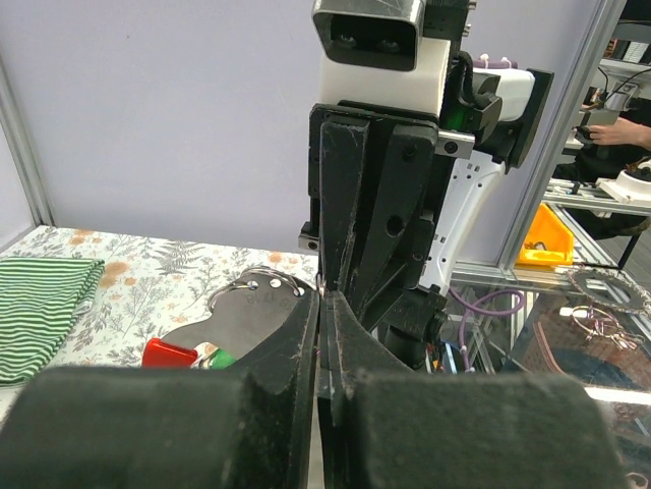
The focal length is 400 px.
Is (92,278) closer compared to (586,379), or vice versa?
(586,379)

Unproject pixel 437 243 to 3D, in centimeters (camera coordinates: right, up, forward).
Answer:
(14.5, 0.8, 52.3)

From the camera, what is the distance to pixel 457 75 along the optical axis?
0.26 meters

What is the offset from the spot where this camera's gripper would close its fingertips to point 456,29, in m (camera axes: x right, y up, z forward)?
(0.055, 0.107, 0.008)

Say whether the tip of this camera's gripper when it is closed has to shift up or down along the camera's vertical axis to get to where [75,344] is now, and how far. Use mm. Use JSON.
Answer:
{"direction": "down", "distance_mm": 122}

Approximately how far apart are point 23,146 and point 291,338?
94.9cm

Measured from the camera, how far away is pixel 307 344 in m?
0.09

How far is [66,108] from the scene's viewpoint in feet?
2.48

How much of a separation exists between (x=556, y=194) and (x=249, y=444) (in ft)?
4.58

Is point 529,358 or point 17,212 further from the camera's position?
point 17,212

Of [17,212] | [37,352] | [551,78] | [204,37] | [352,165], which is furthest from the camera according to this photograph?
[17,212]

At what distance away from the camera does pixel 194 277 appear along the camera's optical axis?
2.421 ft

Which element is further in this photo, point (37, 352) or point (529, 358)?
point (529, 358)

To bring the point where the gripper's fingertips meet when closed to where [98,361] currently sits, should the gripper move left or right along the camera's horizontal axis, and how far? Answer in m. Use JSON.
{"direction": "left", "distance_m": 0.323}

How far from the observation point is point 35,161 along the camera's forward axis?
2.677 ft

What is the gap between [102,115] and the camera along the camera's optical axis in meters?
0.76

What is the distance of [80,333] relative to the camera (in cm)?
59.6

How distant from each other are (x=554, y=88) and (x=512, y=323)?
0.42 metres

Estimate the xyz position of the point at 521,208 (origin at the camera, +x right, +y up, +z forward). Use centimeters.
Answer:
(38.5, 8.3, 78.4)

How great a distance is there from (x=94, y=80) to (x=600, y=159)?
1.56m

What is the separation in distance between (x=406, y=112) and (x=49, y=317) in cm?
64.4

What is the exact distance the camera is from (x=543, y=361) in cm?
64.1

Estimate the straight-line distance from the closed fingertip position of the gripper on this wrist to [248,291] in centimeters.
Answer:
2.8

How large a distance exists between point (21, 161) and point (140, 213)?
0.806 ft

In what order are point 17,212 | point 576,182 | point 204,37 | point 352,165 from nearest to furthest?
point 352,165 → point 204,37 → point 17,212 → point 576,182

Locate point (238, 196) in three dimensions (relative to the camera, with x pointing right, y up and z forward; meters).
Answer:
(-0.189, 0.113, 0.833)

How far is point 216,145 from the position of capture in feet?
2.55
